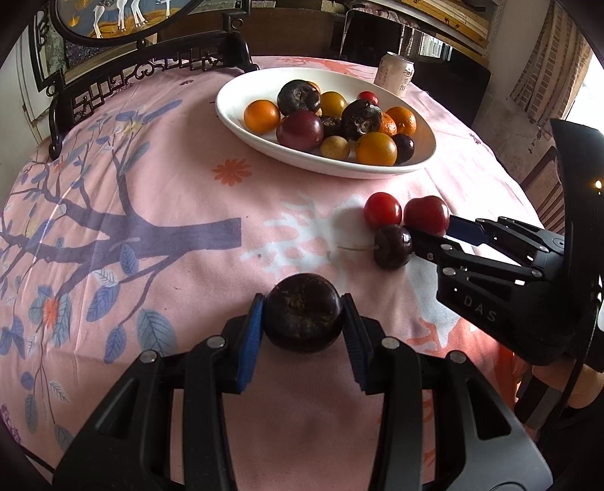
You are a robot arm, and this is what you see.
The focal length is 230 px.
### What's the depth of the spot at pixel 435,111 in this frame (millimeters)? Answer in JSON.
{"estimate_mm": 358}

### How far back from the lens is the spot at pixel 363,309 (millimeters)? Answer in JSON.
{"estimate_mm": 138}

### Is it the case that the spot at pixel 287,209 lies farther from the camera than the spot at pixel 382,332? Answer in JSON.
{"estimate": true}

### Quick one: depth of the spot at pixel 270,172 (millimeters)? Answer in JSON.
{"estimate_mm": 189}

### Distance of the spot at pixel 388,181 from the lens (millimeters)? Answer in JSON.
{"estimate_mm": 208}

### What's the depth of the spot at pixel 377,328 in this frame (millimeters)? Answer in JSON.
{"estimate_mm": 90}

